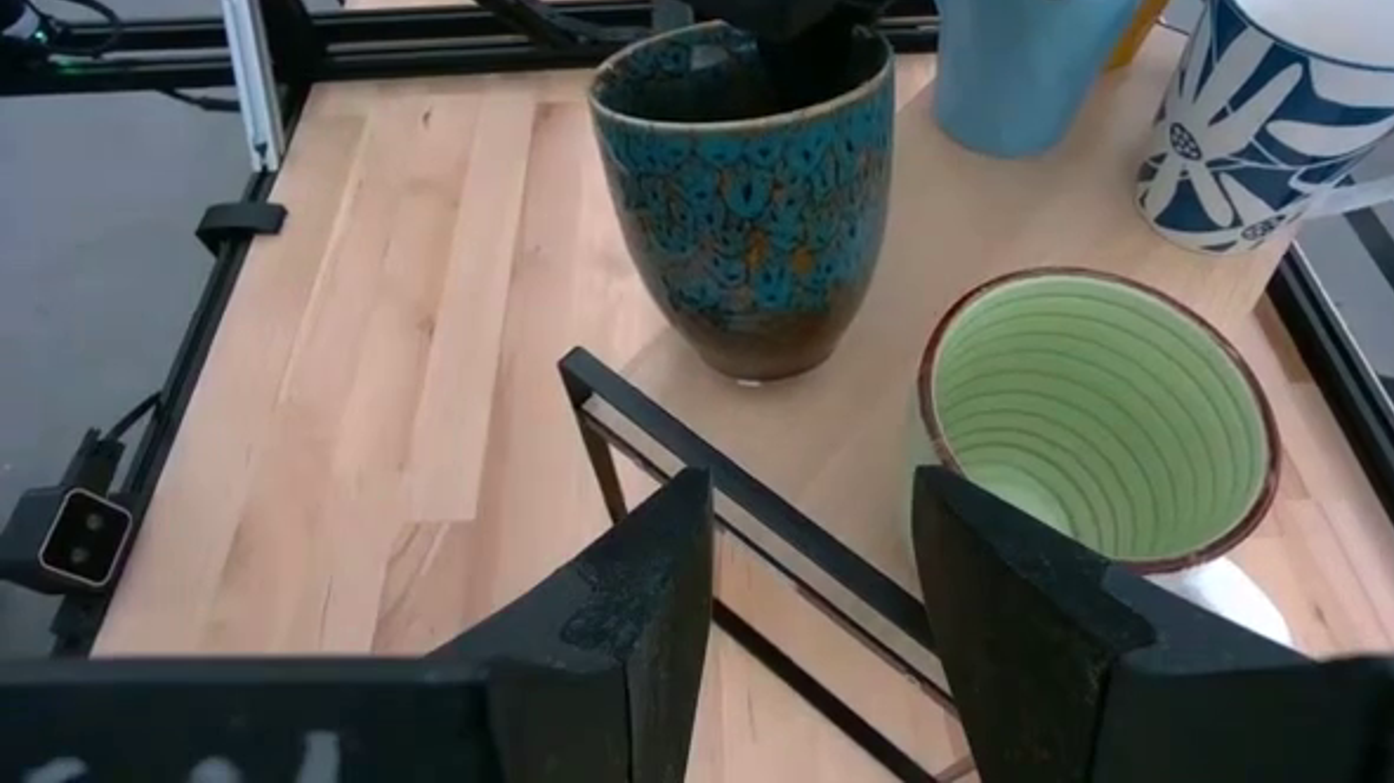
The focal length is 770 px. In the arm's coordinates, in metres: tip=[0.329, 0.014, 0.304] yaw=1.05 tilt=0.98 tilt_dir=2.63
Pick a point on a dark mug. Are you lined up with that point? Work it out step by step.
Dark mug: pixel (744, 194)
Spot straight below the gripper: (778, 782)
Gap right in the picture ≈ -0.012 m
Gap up in the picture ≈ 0.114 m
Picture right, in the arm's axes = (cos(yaw), sin(yaw)) = (cos(1.05), sin(1.05)) = (0.498, 0.867)
Picture up, in the arm's axes = (-sin(yaw), cos(yaw)) = (-0.867, 0.498)
Move = gap right * picture right + gap up * picture up = -0.012 * (0.498, 0.867) + 0.114 * (-0.867, 0.498) = (-0.105, 0.046) m
Goal = tip + move = (0.329, 0.014) + (-0.105, 0.046) = (0.224, 0.060) m
Distance to move = sqrt((-0.105)^2 + 0.046^2) = 0.115 m
Lined up (within 0.02 m)? 0.115 >= 0.02, so no
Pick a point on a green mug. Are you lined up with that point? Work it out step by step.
Green mug: pixel (1097, 416)
Spot straight below the gripper: (778, 782)
Gap right in the picture ≈ 0.095 m
Gap up in the picture ≈ 0.074 m
Picture right, in the arm's axes = (cos(yaw), sin(yaw)) = (cos(1.05), sin(1.05)) = (0.498, 0.867)
Picture up, in the arm's axes = (-sin(yaw), cos(yaw)) = (-0.867, 0.498)
Move = gap right * picture right + gap up * picture up = 0.095 * (0.498, 0.867) + 0.074 * (-0.867, 0.498) = (-0.017, 0.119) m
Goal = tip + move = (0.329, 0.014) + (-0.017, 0.119) = (0.312, 0.133) m
Distance to move = sqrt((-0.017)^2 + 0.119^2) = 0.120 m
Lined up (within 0.02 m)? 0.120 >= 0.02, so no
